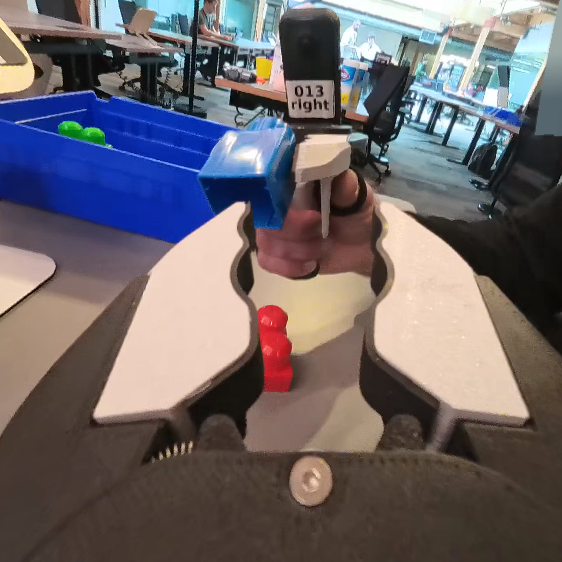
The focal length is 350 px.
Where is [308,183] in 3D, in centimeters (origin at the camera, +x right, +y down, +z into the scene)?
(2.1, -7.1, 24.6)

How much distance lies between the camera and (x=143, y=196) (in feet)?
1.292

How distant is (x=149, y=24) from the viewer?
3080 millimetres

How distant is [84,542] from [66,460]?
0.015m

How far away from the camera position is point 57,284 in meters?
0.346

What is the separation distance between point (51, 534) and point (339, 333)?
1.028 feet

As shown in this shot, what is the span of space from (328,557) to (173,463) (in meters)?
0.024

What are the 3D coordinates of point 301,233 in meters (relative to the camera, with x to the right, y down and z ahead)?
(0.016, -0.036, 0.252)

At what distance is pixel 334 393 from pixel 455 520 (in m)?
0.258

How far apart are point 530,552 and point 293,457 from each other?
0.031m

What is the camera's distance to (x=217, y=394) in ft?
0.233

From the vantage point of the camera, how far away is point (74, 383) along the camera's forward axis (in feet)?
0.238

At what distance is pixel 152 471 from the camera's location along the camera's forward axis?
0.056 metres

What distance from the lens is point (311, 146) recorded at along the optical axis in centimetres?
17.1

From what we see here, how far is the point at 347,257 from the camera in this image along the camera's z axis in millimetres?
288

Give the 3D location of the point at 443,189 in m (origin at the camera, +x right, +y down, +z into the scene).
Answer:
(1.716, -0.979, 3.464)

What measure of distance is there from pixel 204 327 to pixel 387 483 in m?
0.046

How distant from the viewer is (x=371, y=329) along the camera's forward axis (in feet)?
0.254
